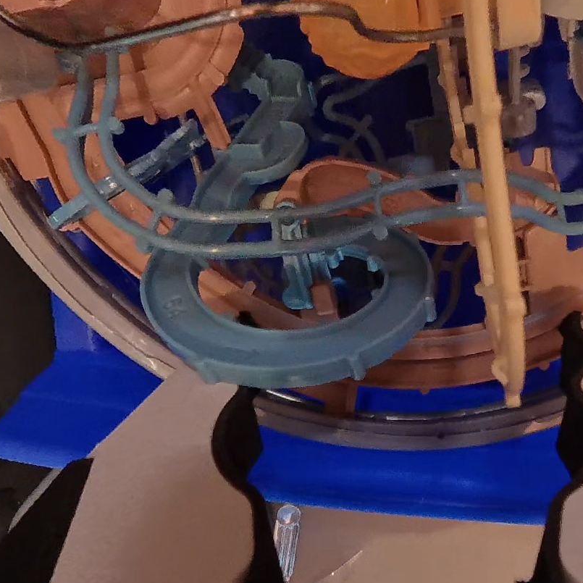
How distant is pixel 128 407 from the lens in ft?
0.59

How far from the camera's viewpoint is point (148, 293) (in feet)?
0.40

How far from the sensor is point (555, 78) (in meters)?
0.15

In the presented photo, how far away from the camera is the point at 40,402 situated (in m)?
0.18

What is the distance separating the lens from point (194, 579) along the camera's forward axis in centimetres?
7.0

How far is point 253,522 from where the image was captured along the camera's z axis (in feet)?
0.25

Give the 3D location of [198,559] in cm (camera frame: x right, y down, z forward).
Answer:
(-1.1, 3.4, 7.2)

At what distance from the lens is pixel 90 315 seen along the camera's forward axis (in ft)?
0.51

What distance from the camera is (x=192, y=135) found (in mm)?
148

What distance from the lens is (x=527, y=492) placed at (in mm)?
134

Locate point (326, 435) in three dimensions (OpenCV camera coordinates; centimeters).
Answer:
(1.0, 4.0, 15.5)
